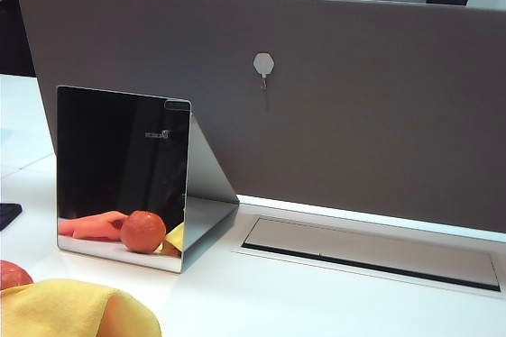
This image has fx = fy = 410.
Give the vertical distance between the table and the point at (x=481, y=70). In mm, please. Its height is 263 mm.
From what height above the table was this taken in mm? It's 351 mm up.
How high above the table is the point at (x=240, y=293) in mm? Its height is 0 mm.
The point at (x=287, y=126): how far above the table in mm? It's 154 mm up.
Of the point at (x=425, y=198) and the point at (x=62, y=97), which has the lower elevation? The point at (x=425, y=198) is lower.
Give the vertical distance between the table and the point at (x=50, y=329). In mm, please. Its height is 82 mm.
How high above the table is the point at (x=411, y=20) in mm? It's 318 mm up.
